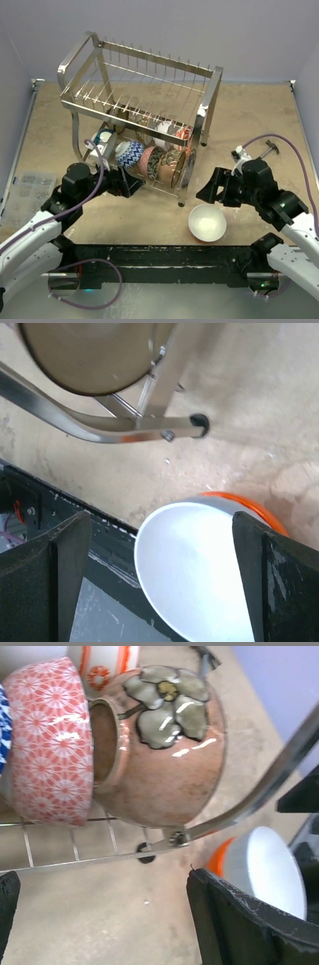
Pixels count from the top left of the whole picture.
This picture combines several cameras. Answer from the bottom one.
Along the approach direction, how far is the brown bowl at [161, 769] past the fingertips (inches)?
~3.1 in
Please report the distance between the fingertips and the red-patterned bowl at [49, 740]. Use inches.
~3.0 in
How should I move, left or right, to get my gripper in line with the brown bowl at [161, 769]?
right
